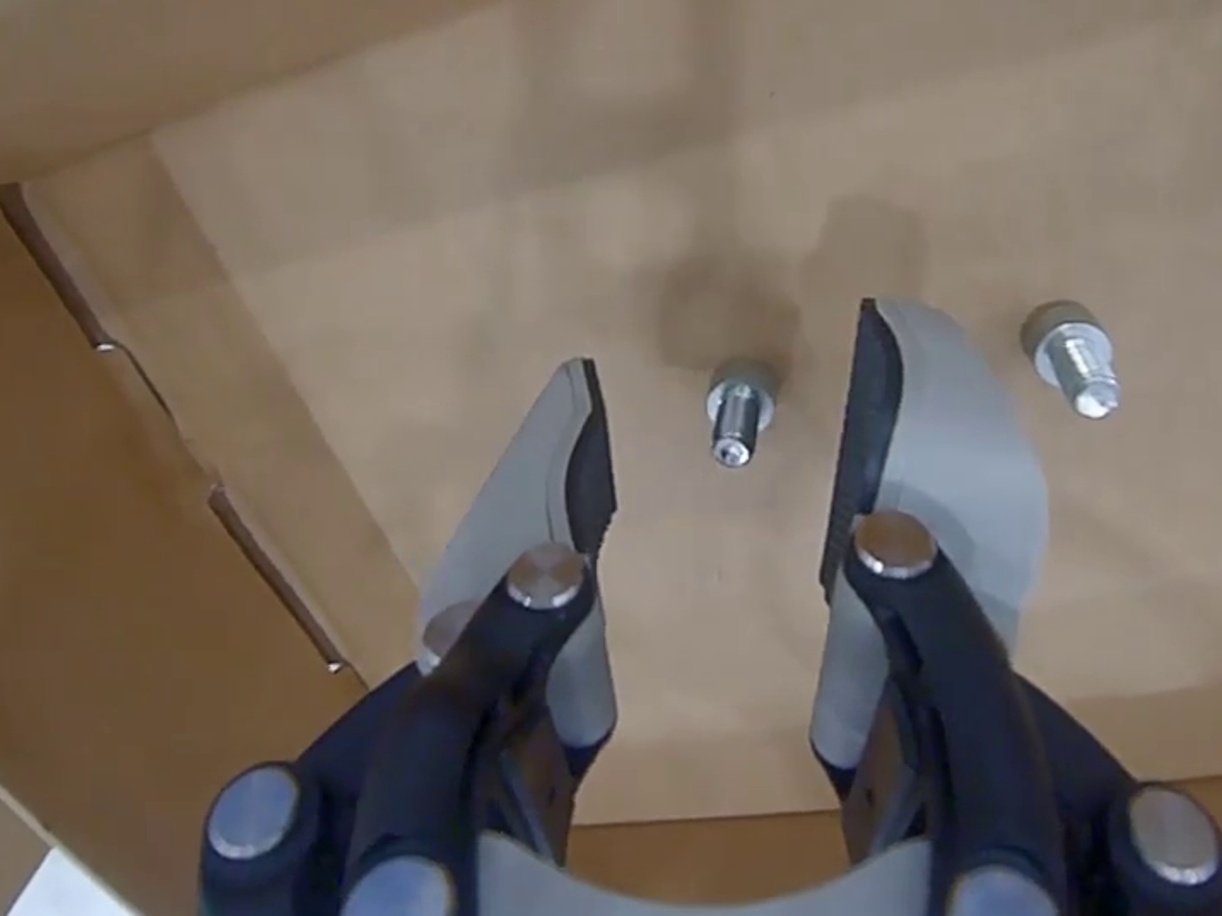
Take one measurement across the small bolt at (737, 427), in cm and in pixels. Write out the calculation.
Actual size ≈ 1.9 cm
Endpoints: (733, 466), (746, 361)
Size in pixels = √((746 − 733)² + (466 − 361)²) = 106 px
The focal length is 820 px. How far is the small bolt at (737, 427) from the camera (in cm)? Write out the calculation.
Distance = focal length × actual size ÷ size in pixels = 820 × 1.9 ÷ 106 = 14.7 cm
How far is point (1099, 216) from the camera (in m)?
0.129
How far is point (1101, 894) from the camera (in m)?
0.065
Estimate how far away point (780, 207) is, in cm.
13.3
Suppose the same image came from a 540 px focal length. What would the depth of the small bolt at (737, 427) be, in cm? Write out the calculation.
Distance = focal length × actual size ÷ size in pixels = 540 × 1.9 ÷ 106 = 9.7 cm
